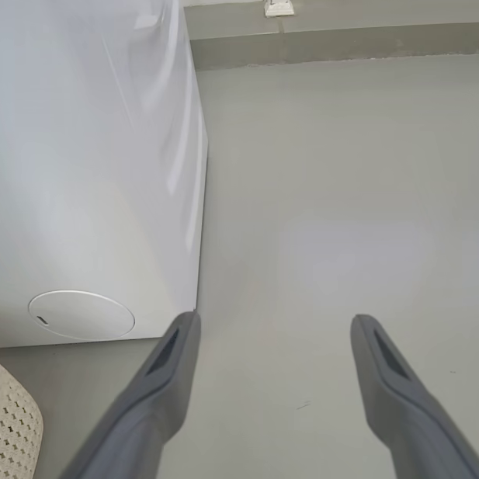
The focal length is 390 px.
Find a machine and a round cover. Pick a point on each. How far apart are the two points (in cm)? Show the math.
Machine: at (38, 176), depth ≈ 25.8 cm
Round cover: at (81, 314), depth ≈ 40.4 cm
Gap across the image ≈ 12.0 cm
Depth gap = 40.4 − 25.8 = 14.6 cm
Total distance = √(gap across the image² + depth gap²) = √(12.0² + 14.6²) = 18.9 cm
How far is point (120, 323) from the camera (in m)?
0.421
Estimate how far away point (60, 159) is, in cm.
24.8
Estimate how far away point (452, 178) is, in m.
0.628
